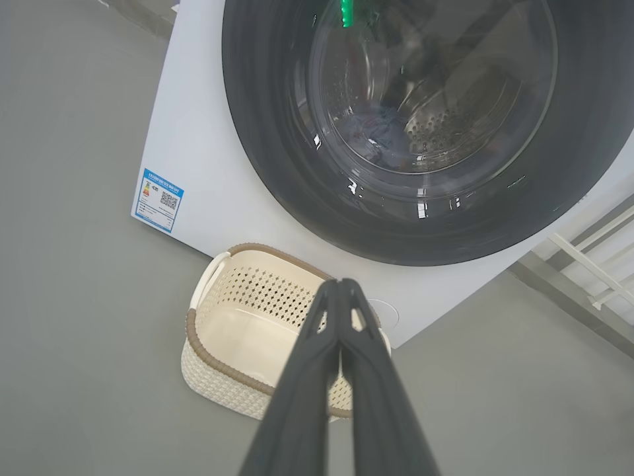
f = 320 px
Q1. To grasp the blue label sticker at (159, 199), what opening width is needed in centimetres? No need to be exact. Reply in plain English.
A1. Around 7 centimeters, I'd say.

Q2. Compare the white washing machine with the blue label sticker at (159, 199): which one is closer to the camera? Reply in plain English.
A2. The white washing machine is in front.

